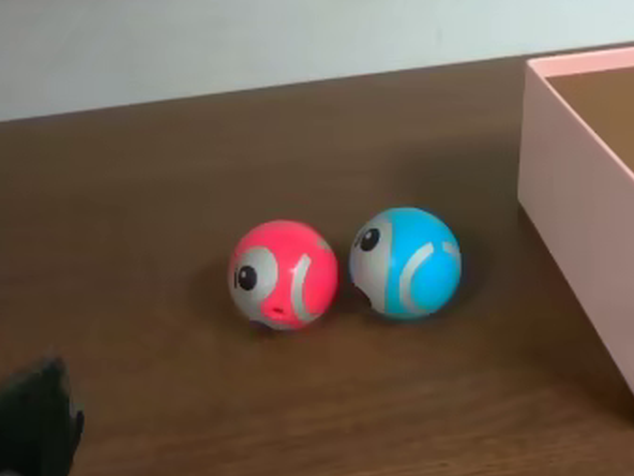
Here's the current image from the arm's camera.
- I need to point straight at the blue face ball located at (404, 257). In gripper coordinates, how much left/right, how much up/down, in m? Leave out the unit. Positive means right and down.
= [0.016, 0.098]
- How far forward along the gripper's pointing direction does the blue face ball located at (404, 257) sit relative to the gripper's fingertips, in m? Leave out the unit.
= 0.182
